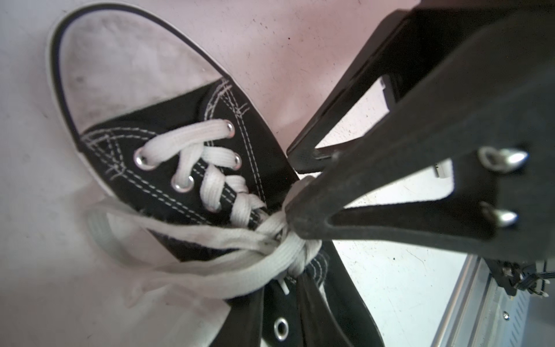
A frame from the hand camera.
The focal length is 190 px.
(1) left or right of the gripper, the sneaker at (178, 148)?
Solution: Left
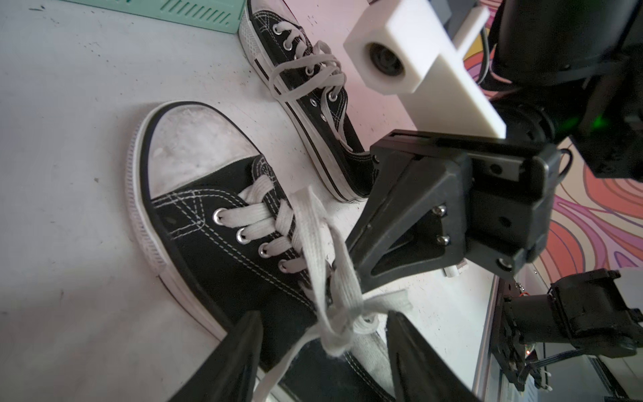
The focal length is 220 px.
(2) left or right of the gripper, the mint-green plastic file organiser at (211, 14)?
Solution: Left
